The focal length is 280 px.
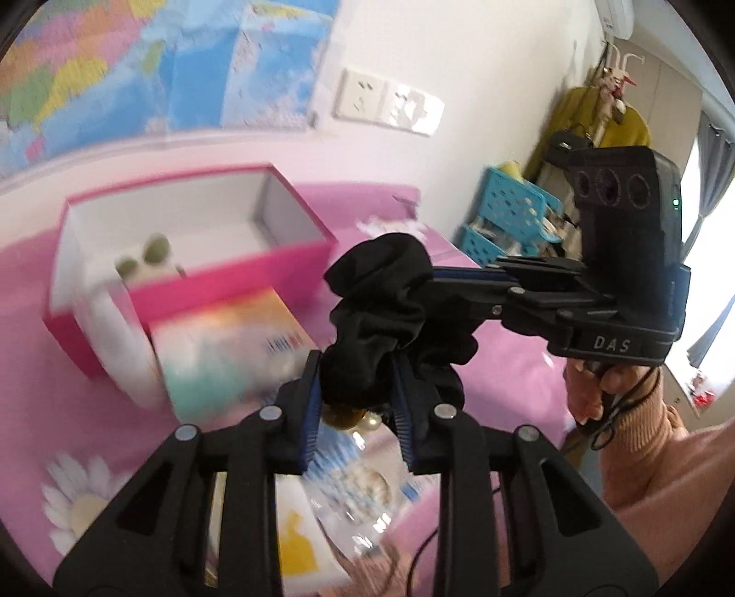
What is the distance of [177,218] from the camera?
0.306 meters

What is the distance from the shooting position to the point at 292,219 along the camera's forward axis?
12.83 inches

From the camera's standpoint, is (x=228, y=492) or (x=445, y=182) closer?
(x=228, y=492)

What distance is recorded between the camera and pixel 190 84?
230mm

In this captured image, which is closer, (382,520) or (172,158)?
(382,520)

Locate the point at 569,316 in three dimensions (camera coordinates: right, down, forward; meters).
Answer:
(0.093, 0.012, 0.097)

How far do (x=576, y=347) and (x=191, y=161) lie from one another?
1.408ft

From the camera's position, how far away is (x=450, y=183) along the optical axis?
0.698 metres

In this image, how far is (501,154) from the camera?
757 mm

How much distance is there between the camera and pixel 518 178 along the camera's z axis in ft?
2.334

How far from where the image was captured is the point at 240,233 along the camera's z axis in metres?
0.368

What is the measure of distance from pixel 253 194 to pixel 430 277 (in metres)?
0.321

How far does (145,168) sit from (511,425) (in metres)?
0.550

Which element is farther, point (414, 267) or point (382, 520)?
point (382, 520)

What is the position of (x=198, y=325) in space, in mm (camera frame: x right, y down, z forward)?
(-125, 29, 197)

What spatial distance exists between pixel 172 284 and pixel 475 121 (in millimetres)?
726

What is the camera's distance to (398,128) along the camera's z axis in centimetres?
47.7

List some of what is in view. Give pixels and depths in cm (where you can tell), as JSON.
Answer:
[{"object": "tissue box", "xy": [229, 348], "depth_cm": 19.1}, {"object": "white bottle", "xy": [120, 340], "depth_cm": 13.2}, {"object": "pink box", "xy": [193, 285], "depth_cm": 19.2}, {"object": "white wipes pack", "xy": [299, 541]}, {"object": "green plush toy", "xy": [152, 253], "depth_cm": 21.4}]
